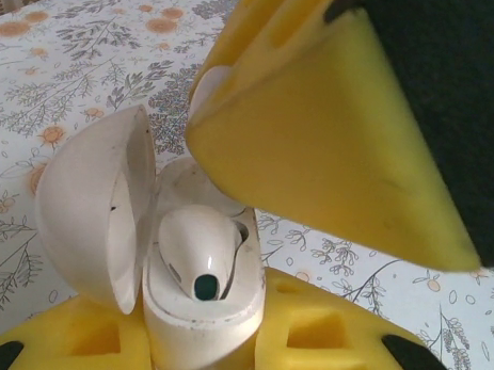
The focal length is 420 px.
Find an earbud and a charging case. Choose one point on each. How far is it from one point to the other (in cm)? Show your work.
Earbud: at (201, 240), depth ~ 6.4 cm
Charging case: at (102, 200), depth ~ 6.1 cm
Difference across the image ~ 1.6 cm
Depth difference = 6.4 - 6.1 = 0.3 cm
Total distance = sqrt(difference across the image**2 + depth difference**2) = sqrt(1.6**2 + 0.3**2) = 1.6 cm
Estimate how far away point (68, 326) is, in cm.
6.7
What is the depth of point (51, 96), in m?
0.406
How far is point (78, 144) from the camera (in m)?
0.072
